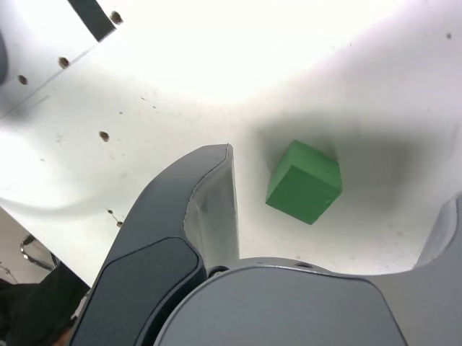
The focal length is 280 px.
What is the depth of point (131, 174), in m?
0.280
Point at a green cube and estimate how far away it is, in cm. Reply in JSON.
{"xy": [305, 184], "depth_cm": 19.3}
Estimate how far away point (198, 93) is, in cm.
21.6
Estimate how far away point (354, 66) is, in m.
0.181
